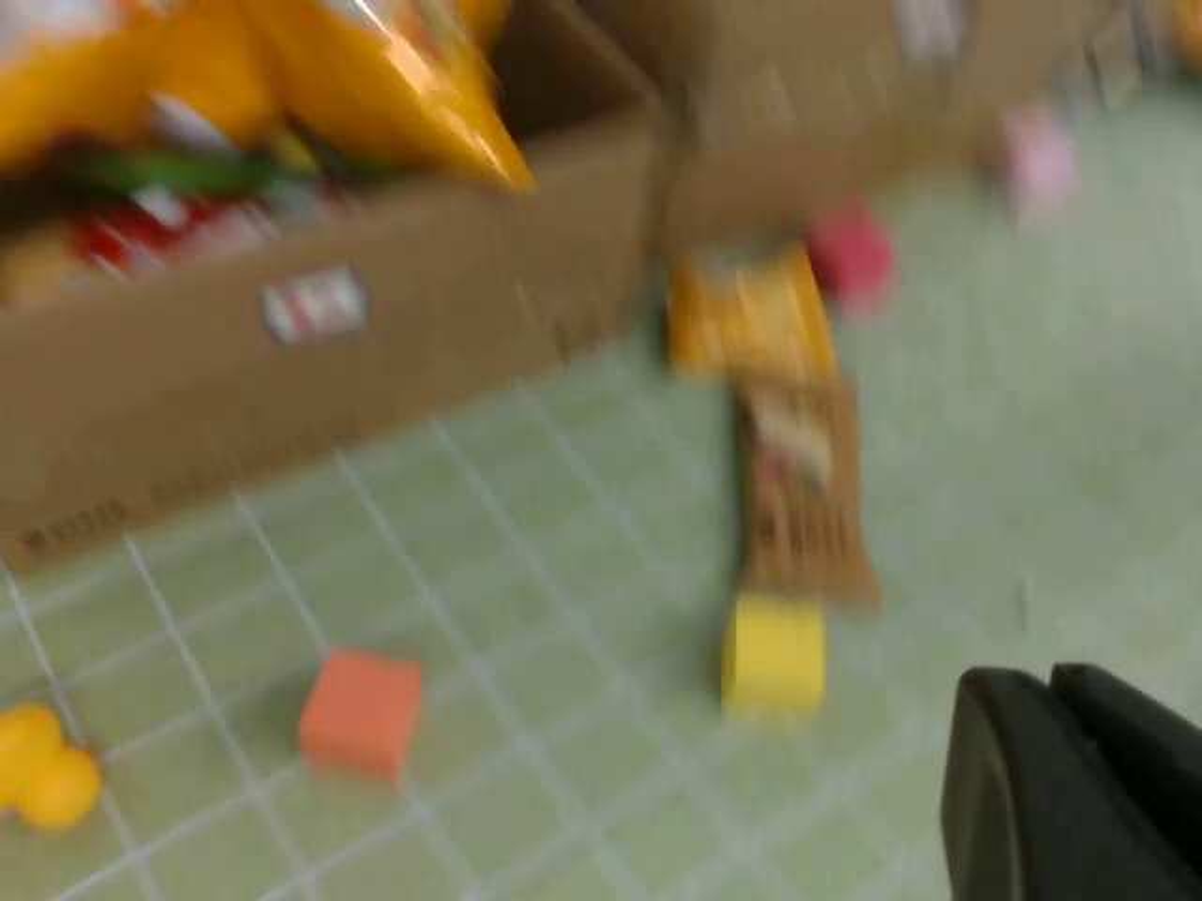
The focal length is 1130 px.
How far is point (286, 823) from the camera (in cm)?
43.3
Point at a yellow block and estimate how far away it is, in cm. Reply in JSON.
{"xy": [770, 654], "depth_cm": 45.2}
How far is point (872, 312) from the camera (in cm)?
64.3
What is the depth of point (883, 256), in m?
0.624
